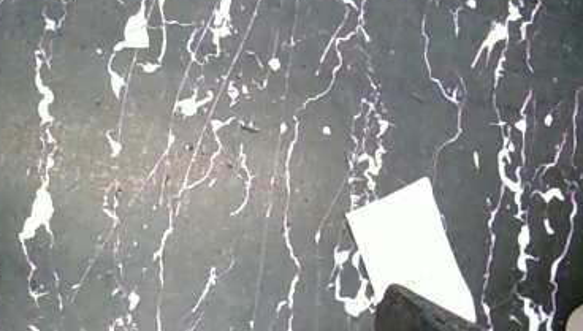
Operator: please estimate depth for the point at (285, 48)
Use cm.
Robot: 39.8 cm
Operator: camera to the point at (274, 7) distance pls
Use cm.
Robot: 39.6 cm
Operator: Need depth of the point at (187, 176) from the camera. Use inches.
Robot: 14.7 in
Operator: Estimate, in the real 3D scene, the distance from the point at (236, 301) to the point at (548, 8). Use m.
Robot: 0.274 m
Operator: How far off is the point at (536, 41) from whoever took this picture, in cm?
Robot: 46.7 cm
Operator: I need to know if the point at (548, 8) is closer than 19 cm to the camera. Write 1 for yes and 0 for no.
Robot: 0
